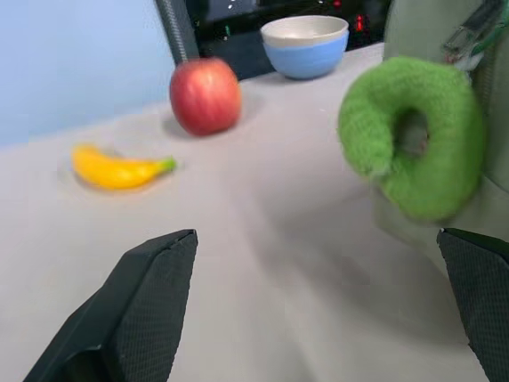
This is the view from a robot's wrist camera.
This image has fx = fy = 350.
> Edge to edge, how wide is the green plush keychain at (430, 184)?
Maybe 6.0 cm.
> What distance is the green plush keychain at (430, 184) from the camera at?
Close to 13.2 cm.
